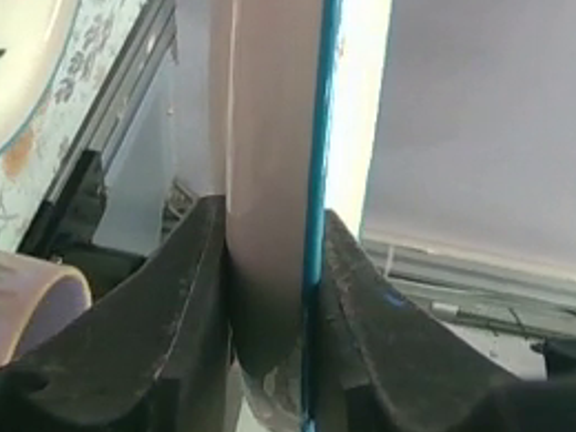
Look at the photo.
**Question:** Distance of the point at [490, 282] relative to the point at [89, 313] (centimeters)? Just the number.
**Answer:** 88.1

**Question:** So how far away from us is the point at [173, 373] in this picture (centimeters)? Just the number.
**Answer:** 7.8

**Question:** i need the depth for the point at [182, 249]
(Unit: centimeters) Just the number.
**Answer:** 11.7

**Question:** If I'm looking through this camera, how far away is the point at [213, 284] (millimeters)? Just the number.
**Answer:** 106

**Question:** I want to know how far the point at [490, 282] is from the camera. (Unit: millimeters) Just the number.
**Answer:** 942

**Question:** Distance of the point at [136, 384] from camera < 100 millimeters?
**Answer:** yes

